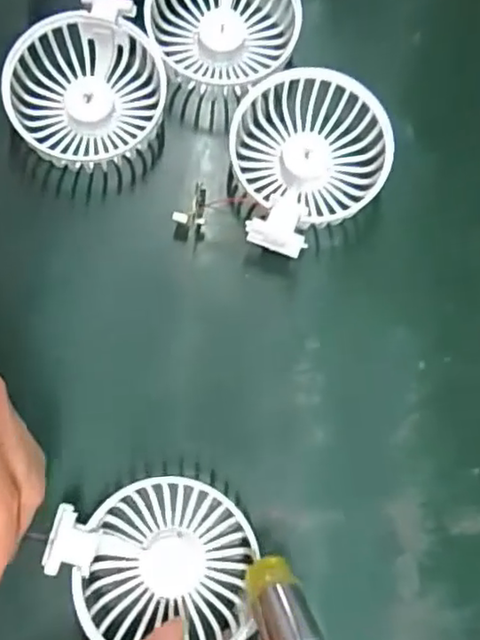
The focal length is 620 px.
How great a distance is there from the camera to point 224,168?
369mm

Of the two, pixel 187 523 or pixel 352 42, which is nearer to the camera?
pixel 187 523

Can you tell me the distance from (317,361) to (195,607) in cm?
14.4

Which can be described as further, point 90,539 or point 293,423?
point 293,423

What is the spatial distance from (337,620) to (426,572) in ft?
0.177

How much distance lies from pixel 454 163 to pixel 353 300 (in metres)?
0.107

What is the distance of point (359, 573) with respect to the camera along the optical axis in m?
0.336

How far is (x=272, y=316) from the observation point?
0.357 m

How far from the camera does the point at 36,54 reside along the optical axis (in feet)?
1.142

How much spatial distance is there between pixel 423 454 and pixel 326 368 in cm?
7.0

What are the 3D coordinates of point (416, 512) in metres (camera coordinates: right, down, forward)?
(0.096, 0.105, 0.343)

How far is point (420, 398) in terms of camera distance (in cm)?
35.0

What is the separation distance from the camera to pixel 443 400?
351 millimetres

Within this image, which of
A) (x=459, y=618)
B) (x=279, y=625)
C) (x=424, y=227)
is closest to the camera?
(x=279, y=625)

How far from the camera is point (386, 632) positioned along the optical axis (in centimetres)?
33.2

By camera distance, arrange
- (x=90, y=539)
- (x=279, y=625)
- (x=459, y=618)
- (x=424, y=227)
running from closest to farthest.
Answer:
(x=279, y=625) < (x=90, y=539) < (x=459, y=618) < (x=424, y=227)

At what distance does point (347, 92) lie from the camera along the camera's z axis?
0.350 metres

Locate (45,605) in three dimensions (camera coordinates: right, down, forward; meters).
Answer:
(-0.108, 0.159, 0.345)

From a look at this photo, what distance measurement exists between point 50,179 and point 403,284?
216mm

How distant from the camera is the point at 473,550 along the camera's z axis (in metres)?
0.341

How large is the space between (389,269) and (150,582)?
217 mm

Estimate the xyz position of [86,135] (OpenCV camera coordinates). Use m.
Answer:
(-0.092, -0.111, 0.362)

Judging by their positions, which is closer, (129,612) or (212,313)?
(129,612)
